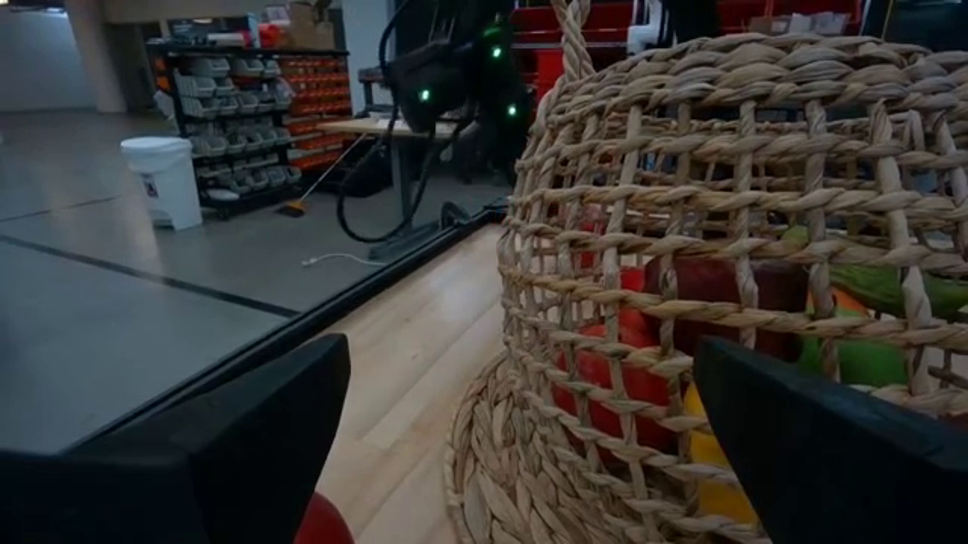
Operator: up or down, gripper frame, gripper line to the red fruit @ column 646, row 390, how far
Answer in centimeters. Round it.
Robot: down by 6 centimeters
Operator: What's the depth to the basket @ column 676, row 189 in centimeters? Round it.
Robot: 19 centimeters
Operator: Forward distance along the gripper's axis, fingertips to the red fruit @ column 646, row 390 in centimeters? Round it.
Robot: 8 centimeters
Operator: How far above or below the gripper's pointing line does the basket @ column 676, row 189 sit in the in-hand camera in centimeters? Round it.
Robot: up by 2 centimeters
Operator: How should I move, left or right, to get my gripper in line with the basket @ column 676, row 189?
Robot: right
